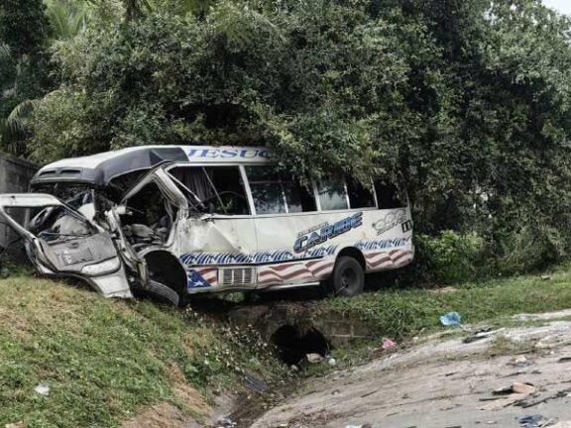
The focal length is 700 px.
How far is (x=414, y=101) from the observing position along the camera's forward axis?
13.2 meters

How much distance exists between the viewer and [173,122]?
1075 centimetres

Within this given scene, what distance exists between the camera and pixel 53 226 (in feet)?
28.2

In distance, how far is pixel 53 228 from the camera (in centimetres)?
854

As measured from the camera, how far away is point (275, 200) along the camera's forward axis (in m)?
10.2

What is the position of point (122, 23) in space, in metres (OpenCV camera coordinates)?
(-2.68, -3.14, 11.37)

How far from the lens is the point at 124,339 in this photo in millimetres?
7038

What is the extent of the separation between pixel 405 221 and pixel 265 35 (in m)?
4.09

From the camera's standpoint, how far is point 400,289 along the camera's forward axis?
12915 mm

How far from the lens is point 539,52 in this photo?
1296cm

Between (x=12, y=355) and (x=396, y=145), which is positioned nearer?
(x=12, y=355)

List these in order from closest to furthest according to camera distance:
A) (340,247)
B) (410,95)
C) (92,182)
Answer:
(92,182) < (340,247) < (410,95)

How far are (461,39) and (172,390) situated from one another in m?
9.48

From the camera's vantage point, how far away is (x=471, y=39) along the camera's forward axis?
44.2ft

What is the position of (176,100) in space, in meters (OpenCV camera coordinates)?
(-1.70, -1.78, 10.88)

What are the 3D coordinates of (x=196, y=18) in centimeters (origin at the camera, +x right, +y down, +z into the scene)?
(-150, -330, 1170)

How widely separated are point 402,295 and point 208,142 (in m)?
3.83

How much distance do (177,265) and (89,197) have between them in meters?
1.38

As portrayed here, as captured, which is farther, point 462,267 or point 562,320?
point 462,267

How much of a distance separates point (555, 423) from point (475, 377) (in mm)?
1635

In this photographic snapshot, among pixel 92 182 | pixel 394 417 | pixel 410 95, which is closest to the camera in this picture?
pixel 394 417

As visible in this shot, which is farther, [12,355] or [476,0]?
[476,0]

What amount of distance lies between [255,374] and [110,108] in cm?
517
